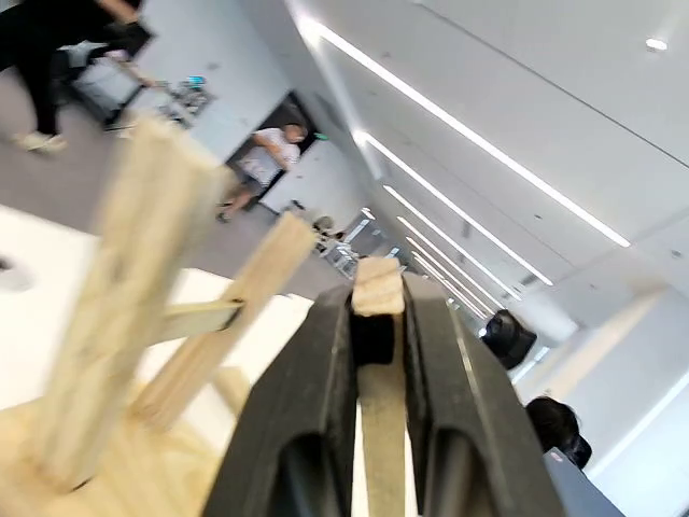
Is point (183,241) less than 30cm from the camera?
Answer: yes
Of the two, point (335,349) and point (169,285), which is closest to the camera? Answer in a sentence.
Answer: Point (335,349) is the nearer one.
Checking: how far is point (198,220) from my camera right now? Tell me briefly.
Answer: Roughly 14.0cm.
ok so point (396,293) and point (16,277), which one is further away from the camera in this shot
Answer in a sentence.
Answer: Point (16,277) is further.
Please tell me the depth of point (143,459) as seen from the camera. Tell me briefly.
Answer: 24.2cm.
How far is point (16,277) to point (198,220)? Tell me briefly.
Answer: Approximately 32.3cm.
